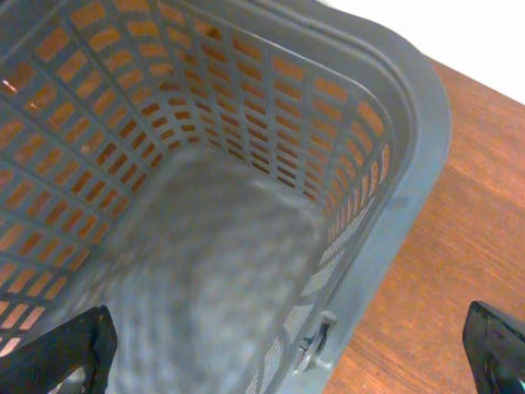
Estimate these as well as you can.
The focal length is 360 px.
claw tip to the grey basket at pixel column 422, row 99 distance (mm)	145
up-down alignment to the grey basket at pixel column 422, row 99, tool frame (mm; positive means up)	37
